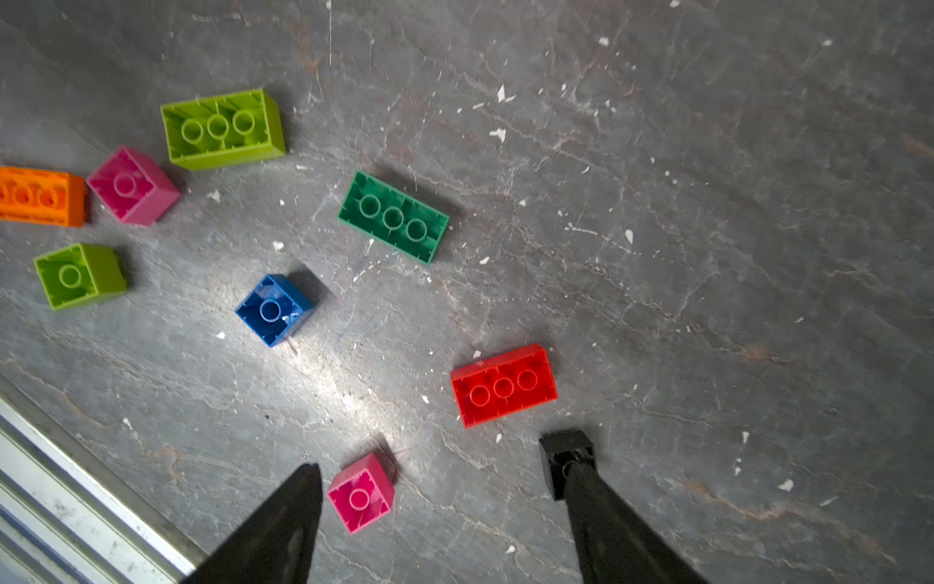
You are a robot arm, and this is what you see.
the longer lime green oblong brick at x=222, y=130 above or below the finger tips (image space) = above
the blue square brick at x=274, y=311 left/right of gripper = left
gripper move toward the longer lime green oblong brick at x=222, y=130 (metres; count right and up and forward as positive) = [-0.147, 0.081, 0.165]
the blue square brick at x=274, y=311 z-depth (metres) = 0.215
